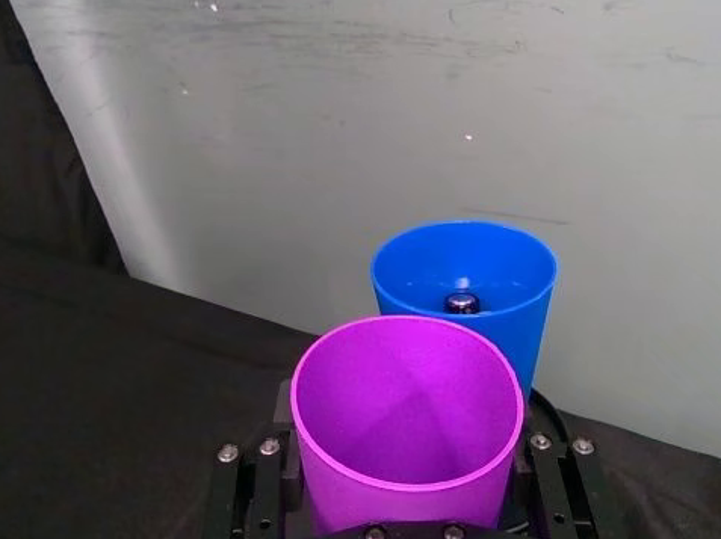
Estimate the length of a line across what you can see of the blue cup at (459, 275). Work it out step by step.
Real size: about 6.4 cm
Endpoints: (394, 238), (543, 324)
Size in the image = sqrt((543 - 394)^2 + (324 - 238)^2) = 172 px
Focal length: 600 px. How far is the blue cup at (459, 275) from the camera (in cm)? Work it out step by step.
Depth = focal length * real size / size in the image = 600 * 6.4 / 172 = 22.3 cm
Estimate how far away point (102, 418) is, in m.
0.40
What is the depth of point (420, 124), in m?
0.66
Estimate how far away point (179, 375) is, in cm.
42.7
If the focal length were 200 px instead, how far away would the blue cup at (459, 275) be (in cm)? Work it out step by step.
Depth = focal length * real size / size in the image = 200 * 6.4 / 172 = 7.4 cm
